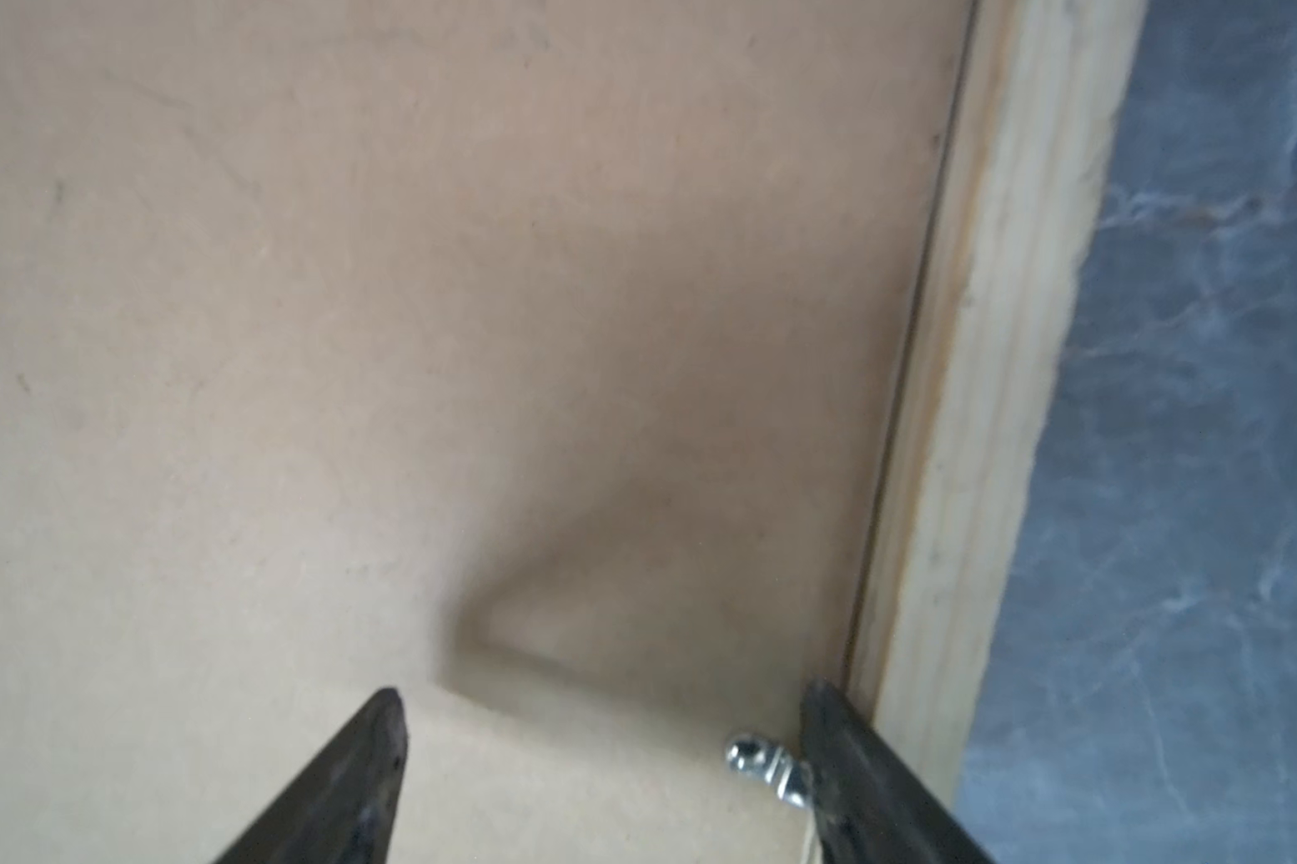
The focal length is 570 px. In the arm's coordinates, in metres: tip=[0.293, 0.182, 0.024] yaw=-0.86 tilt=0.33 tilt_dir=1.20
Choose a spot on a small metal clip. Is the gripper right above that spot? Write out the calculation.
Small metal clip: at (761, 759)
Where the gripper would land: (605, 688)
Error right in the picture ≈ 0.028 m
Error up in the picture ≈ -0.011 m
Picture right, in the arm's axes = (cos(yaw), sin(yaw)) = (cos(-0.86), sin(-0.86)) = (0.652, -0.758)
Picture up, in the arm's axes = (-sin(yaw), cos(yaw)) = (0.758, 0.652)
Move = error right * picture right + error up * picture up = 0.028 * (0.652, -0.758) + (-0.011) * (0.758, 0.652) = (0.010, -0.028) m
Goal = tip + move = (0.293, 0.182) + (0.010, -0.028) = (0.303, 0.154) m
Distance to move = sqrt(0.010^2 + (-0.028)^2) = 0.030 m
Lined up (within 0.02 m)? 0.030 >= 0.02, so no
